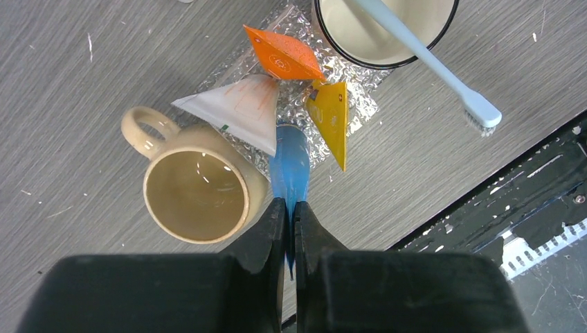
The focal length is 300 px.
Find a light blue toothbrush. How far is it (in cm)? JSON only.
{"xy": [484, 114], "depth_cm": 15.2}
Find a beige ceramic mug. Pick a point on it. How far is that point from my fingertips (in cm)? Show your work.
Where the fingertips would meet: at (288, 204), depth ≈ 14.9 cm
Beige ceramic mug: at (204, 186), depth ≈ 31.3 cm
Forward = object depth - fingertip depth = 31.3 - 14.9 = 16.4 cm
Right of the fingertips ≈ -9.0 cm
Down from the fingertips ≈ 0.1 cm
Total distance = √(forward² + right² + down²) = √(16.4² + (-9.0)² + 0.1²) = 18.7 cm
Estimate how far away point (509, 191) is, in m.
0.331
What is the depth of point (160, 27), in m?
0.278
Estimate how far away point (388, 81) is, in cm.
29.3
